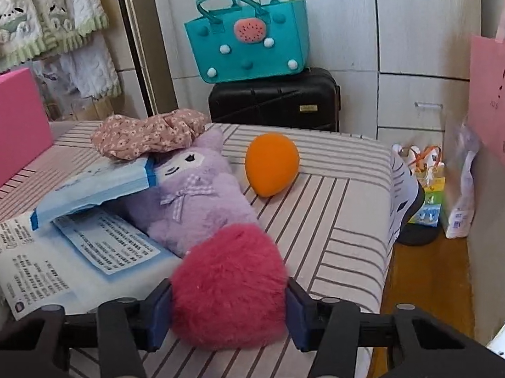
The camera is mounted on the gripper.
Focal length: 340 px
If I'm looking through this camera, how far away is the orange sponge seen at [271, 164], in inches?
9.1 in
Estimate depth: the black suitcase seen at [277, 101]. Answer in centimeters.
85.1 cm
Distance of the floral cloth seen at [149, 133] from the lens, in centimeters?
23.8 cm
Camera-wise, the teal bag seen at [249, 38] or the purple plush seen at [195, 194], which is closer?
the purple plush
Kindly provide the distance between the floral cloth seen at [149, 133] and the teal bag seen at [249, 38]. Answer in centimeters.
68.4 cm
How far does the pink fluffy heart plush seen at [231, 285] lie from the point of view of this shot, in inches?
5.2 in
